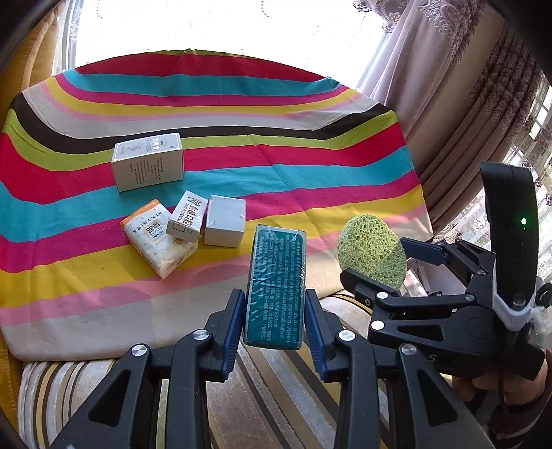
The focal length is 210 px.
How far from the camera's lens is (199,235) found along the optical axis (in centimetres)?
18.5

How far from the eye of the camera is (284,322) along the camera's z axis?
102 mm

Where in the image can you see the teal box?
[276,286]

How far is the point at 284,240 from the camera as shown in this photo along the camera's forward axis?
4.82 inches

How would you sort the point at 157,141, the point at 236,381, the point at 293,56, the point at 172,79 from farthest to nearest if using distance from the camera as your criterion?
the point at 293,56
the point at 172,79
the point at 157,141
the point at 236,381

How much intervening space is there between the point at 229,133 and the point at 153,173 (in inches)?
8.15

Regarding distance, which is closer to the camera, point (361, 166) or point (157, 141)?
point (157, 141)

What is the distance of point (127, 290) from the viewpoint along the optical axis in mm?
170

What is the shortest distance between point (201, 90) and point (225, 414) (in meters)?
0.626

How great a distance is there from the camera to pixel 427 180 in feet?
2.812

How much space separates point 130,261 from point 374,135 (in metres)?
0.580

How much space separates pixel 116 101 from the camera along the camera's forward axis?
1.028ft

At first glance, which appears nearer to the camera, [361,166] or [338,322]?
[338,322]

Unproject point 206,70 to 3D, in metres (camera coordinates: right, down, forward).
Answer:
(-0.176, -0.447, 0.415)

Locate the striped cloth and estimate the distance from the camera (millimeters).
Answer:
(309, 165), 388 millimeters

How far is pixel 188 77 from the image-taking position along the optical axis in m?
0.404

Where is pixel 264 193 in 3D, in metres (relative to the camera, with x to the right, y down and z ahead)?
(-0.011, -0.065, 0.301)

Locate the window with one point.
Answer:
(214, 31)

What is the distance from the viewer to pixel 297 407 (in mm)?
100

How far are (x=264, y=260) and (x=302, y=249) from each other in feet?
0.076
